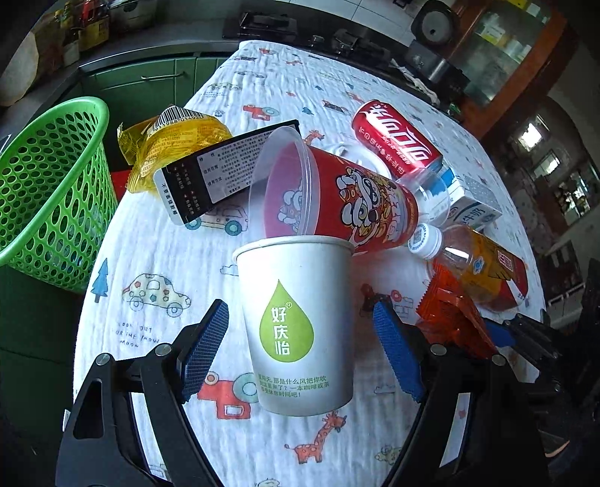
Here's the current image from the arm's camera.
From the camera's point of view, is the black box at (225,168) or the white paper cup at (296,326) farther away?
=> Between the white paper cup at (296,326) and the black box at (225,168), the more distant from the lens is the black box.
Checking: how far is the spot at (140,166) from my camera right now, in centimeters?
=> The camera is separated from the spot at (140,166) by 12.2 centimeters.
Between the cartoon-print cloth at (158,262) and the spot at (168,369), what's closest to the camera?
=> Measured from the camera, the closer of the cartoon-print cloth at (158,262) and the spot at (168,369) is the spot at (168,369).
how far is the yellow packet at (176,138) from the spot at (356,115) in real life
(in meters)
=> The spot at (356,115) and the yellow packet at (176,138) sit about 0.203 meters from each other.
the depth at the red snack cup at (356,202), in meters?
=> The z-distance from the camera to the red snack cup at (356,202) is 0.122 meters.
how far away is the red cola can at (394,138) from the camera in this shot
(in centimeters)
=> The distance between the lens and the red cola can at (394,138) is 21.9 centimeters.
